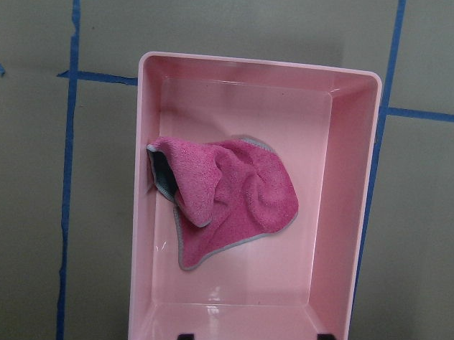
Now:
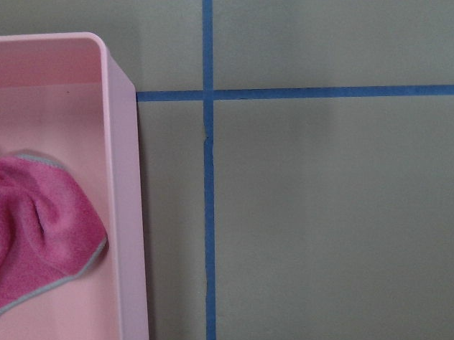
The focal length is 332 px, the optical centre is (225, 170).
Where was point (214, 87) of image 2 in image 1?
[389, 105]
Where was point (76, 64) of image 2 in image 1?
[323, 82]
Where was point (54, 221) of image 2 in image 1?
[268, 192]
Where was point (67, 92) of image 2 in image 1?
[283, 94]
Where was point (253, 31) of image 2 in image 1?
[424, 67]
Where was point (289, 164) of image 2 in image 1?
[431, 167]
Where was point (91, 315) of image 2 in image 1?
[276, 263]
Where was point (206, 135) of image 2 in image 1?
[378, 139]
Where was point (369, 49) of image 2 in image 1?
out of view
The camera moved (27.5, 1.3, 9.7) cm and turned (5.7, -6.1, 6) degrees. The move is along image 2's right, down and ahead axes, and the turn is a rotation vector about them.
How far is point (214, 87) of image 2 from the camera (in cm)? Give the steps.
Same point in image 1: (389, 105)
Lens distortion: small
Without the rotation = (389, 105) rotated by (-5.7, 6.1, -6) degrees = (426, 117)
Parallax in x = 426 - 214 = 212 px
Pixels from centre = 426 - 225 = 201 px
Depth = (focal length * move right - pixels from centre * move ahead) / parallax = (332 * 27.5 - 201 * 9.7) / 212 = (9130 - 1949.7) / 212 = 7180.3 / 212 = 33.9 cm
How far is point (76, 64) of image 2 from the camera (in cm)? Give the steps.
Same point in image 1: (323, 82)
Lens distortion: small
Without the rotation = (323, 82) rotated by (-5.7, 6.1, -6) degrees = (352, 102)
Parallax in x = 352 - 76 = 276 px
Pixels from centre = 352 - 225 = 127 px
Depth = (focal length * move right - pixels from centre * move ahead) / parallax = (332 * 27.5 - 127 * 9.7) / 276 = (9130 - 1231.9) / 276 = 7898.1 / 276 = 28.6 cm
